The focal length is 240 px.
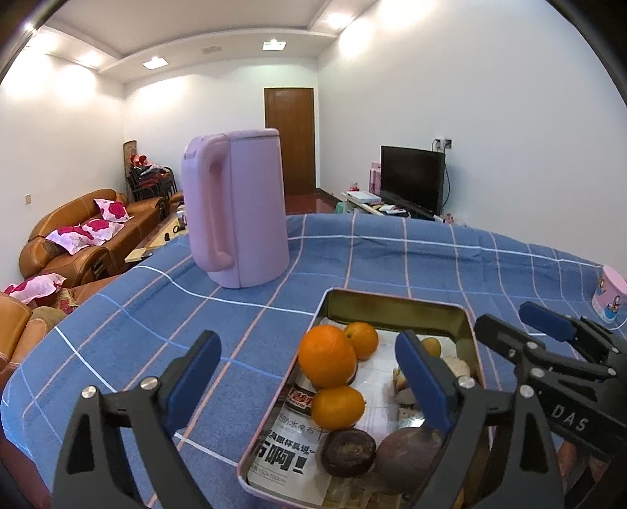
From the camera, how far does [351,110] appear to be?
2.54 metres

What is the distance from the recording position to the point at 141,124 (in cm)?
283.9

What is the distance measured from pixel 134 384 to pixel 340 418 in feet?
0.64

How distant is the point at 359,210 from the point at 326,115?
229.3 centimetres

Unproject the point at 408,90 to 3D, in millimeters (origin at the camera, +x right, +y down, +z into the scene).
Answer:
(866, -1512, 1491)

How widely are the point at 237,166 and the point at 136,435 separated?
27.5 cm

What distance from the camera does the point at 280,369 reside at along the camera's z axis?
8.04 inches

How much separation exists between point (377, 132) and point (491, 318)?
2.57 meters

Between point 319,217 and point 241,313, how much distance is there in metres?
0.23

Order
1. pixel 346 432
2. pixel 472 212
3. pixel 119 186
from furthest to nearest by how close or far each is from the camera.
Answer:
pixel 119 186 → pixel 472 212 → pixel 346 432

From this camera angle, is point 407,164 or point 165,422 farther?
point 407,164

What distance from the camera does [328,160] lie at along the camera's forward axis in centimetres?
363.0

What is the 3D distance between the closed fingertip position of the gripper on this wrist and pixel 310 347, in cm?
2.7

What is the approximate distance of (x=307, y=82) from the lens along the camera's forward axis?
3333 mm

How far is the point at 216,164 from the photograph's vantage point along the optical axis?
0.24m

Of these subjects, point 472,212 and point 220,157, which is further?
point 472,212

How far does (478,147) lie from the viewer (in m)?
1.06

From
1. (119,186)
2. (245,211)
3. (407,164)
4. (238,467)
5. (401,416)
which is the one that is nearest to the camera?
(238,467)

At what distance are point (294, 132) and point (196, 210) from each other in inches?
166.08

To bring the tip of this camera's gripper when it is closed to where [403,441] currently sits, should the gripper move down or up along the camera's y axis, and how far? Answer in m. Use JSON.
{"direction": "down", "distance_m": 0.066}

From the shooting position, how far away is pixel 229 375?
0.636 feet

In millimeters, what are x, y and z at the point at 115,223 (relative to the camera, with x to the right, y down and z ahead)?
(-1929, -444, 1815)

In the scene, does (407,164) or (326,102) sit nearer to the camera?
(407,164)

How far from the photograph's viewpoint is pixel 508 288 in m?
0.29

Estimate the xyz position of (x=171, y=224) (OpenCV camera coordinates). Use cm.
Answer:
(-116.2, -37.3, 180.6)

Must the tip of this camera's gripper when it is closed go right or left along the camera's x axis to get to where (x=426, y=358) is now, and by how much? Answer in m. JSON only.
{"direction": "right", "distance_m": 0.048}

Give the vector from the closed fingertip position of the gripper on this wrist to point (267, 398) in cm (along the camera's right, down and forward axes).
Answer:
(-3.2, 7.4, 4.6)
